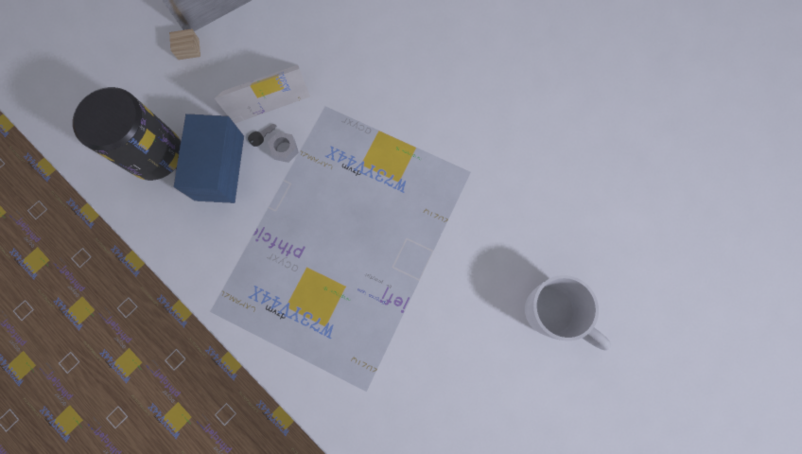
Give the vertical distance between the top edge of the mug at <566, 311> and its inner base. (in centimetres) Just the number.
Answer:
6
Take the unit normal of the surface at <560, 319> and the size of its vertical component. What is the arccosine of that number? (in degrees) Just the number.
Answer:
0
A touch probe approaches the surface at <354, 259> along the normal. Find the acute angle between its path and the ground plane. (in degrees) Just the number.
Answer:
90
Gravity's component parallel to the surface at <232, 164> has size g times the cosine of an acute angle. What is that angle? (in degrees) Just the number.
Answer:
0
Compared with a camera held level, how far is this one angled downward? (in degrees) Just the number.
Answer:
77
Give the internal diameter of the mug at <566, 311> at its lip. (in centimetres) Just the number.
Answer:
6
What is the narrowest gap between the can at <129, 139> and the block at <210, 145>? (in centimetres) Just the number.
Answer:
2
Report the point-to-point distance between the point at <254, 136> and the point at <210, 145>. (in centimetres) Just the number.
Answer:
7
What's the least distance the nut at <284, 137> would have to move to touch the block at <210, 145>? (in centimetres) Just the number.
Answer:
4
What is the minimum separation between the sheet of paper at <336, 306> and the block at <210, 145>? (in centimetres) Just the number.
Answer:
4
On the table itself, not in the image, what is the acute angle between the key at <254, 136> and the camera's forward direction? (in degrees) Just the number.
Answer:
54
